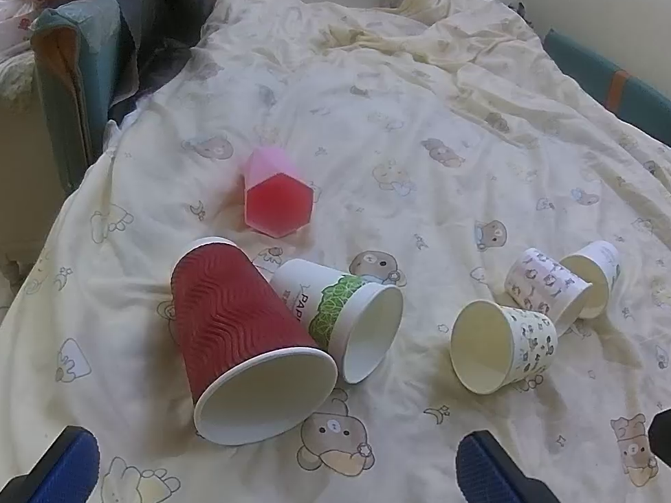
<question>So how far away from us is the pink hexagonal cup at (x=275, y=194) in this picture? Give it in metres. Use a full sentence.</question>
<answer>In this image, the depth of the pink hexagonal cup at (x=275, y=194) is roughly 0.369 metres.</answer>
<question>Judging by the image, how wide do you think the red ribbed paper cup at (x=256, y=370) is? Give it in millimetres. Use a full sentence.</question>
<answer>In reality, the red ribbed paper cup at (x=256, y=370) is 70 millimetres wide.</answer>
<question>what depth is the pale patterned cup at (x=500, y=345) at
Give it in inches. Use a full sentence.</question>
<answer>Relative to the camera, the pale patterned cup at (x=500, y=345) sits at a depth of 10.7 inches.</answer>
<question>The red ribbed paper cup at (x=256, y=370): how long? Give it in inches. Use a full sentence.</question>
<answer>At its longest, the red ribbed paper cup at (x=256, y=370) measures roughly 4.9 inches.</answer>
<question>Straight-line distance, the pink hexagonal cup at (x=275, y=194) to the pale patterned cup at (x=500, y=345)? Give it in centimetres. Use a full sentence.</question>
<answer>The pale patterned cup at (x=500, y=345) lies at a distance from the pink hexagonal cup at (x=275, y=194) of about 22.8 centimetres.</answer>
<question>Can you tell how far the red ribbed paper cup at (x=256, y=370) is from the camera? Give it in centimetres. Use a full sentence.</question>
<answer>Measured from the camera, the red ribbed paper cup at (x=256, y=370) is 21.4 centimetres away.</answer>
